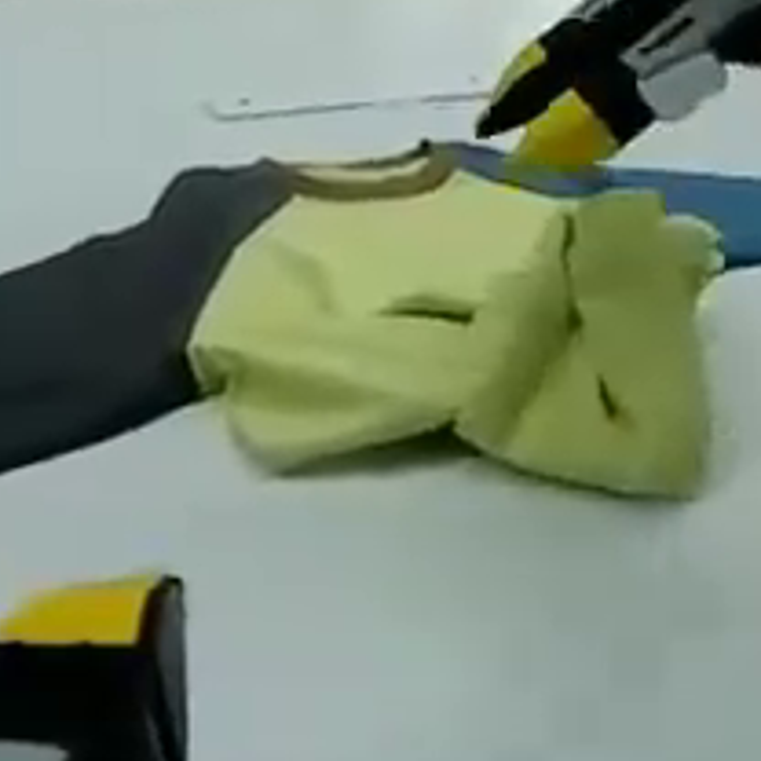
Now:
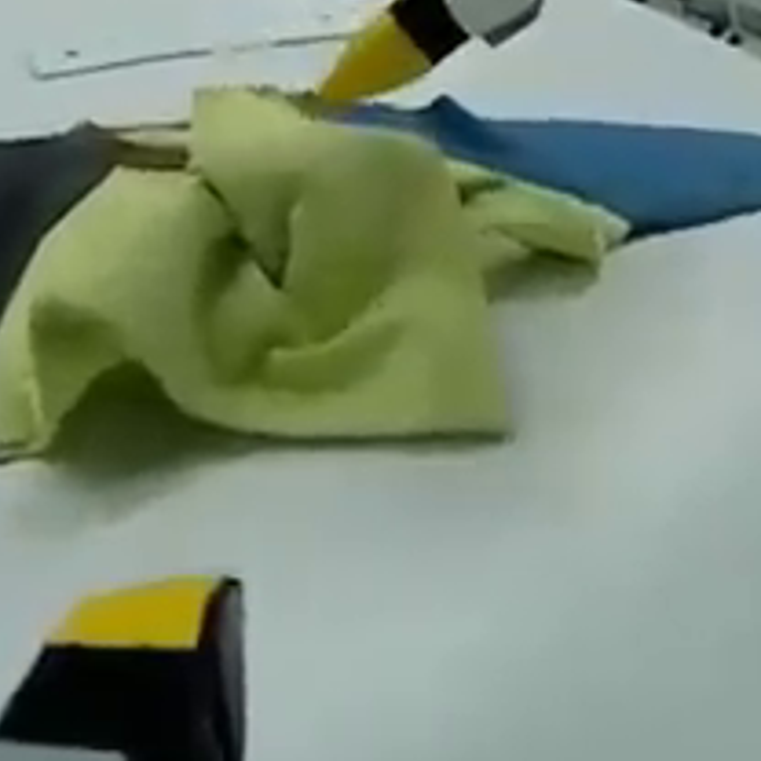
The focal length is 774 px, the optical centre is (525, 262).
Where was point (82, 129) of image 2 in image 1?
[264, 163]
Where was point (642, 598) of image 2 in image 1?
[709, 537]
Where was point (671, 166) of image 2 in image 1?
out of view
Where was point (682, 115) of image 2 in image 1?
out of view
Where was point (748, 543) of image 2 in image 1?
out of view
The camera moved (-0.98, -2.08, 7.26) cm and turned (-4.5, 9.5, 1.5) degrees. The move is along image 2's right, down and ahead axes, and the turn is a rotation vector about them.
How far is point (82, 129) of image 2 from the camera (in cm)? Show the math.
Same point in image 1: (264, 163)
Lens distortion: too large to triangulate
Depth ≈ 35.2 cm
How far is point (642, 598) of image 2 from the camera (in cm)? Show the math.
Same point in image 1: (709, 537)
Lens distortion: too large to triangulate
Depth ≈ 21.5 cm
